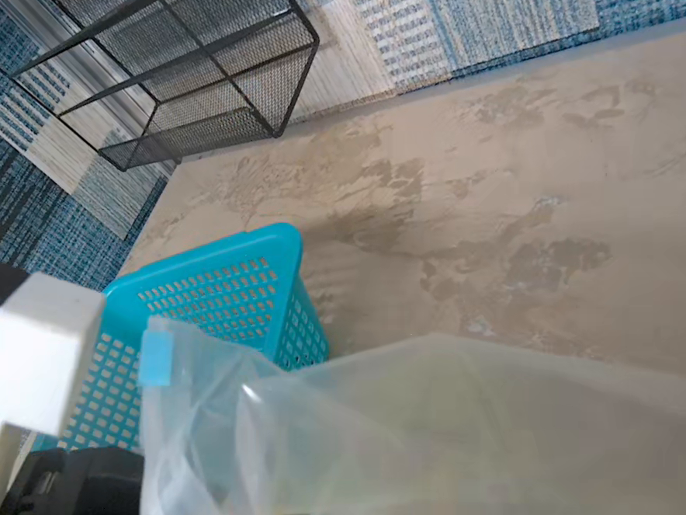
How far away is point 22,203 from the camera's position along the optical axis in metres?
0.71

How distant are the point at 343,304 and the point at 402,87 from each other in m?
0.27

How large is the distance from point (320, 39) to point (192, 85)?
0.20m

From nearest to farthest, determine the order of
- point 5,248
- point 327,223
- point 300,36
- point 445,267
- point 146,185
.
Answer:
point 445,267, point 327,223, point 300,36, point 5,248, point 146,185

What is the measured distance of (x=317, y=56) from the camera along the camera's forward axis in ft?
2.09

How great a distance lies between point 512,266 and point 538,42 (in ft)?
0.79

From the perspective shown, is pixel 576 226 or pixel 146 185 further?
pixel 146 185

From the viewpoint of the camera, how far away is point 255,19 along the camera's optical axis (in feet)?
1.97

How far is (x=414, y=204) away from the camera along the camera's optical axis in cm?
49.3

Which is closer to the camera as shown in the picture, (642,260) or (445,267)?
(642,260)

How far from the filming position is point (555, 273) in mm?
384

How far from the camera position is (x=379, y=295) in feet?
1.48

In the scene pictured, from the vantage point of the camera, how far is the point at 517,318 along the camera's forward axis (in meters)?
0.38

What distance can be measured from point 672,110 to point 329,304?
273mm

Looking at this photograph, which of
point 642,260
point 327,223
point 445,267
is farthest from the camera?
point 327,223

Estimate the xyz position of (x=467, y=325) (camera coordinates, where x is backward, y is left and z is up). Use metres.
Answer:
(-0.393, -0.084, -0.047)

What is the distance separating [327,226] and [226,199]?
20.5cm

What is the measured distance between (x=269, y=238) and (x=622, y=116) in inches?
10.52

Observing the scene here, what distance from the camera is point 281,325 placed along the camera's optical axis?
33.5 centimetres

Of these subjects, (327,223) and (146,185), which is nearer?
(327,223)

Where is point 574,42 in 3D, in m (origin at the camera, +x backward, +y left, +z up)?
(-0.533, -0.197, 0.174)

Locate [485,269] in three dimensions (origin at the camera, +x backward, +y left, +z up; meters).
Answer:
(-0.414, -0.100, -0.011)

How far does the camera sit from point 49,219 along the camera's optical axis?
29.06 inches
